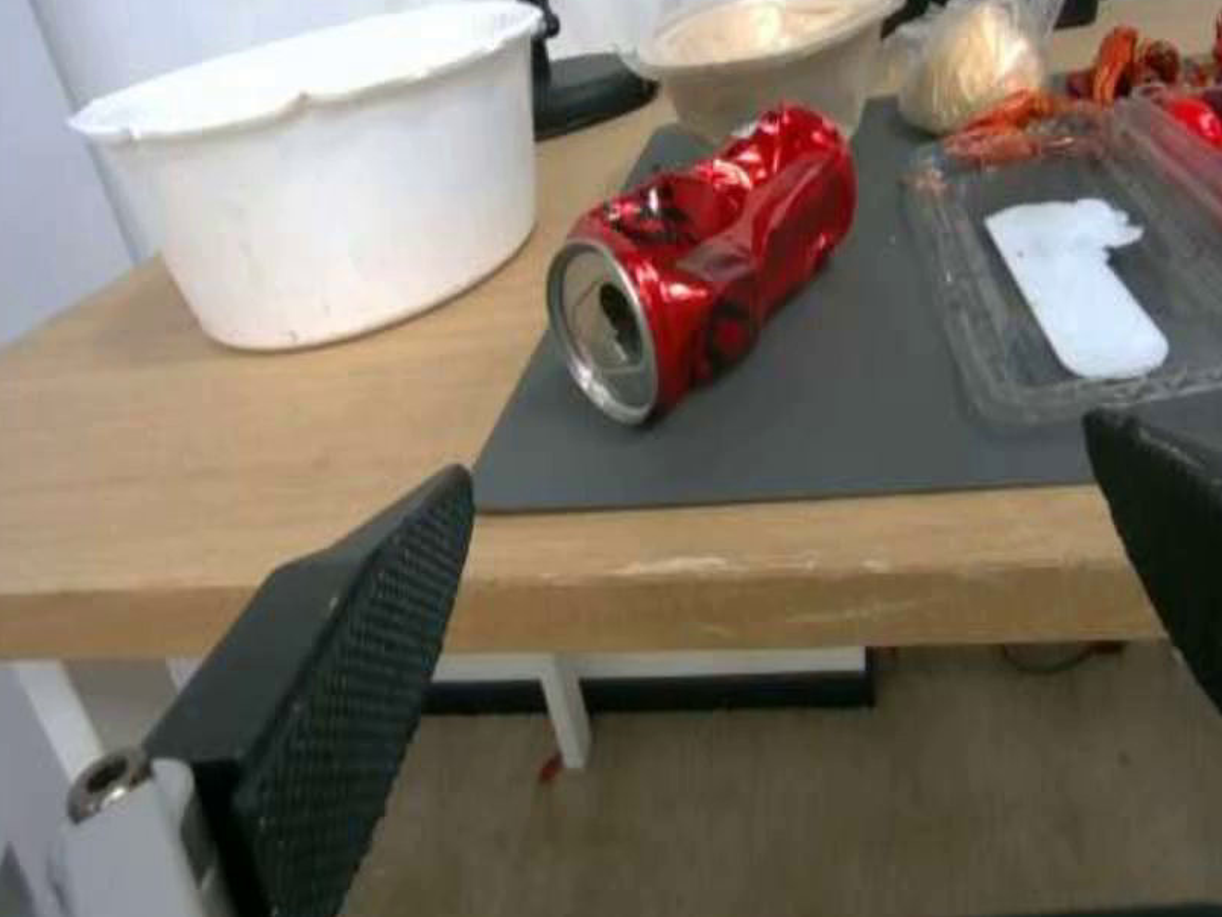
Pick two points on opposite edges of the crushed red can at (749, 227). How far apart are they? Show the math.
Real size ≈ 13.8 cm
Endpoints: (563, 353), (851, 160)
Size in the image = √((851 - 563)² + (353 - 160)²) = 347 px
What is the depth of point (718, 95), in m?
0.377
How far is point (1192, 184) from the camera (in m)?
0.297
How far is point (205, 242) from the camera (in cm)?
34.5
